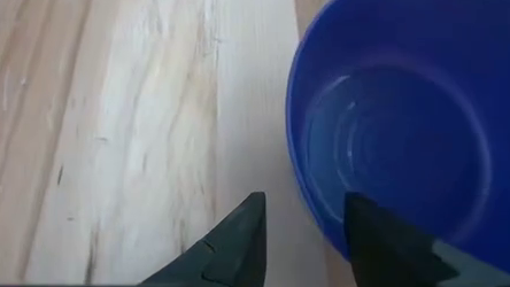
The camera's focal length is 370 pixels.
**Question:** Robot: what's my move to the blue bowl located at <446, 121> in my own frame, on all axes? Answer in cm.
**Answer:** 6.1 cm right, 1.0 cm up and 4.8 cm forward to get there.

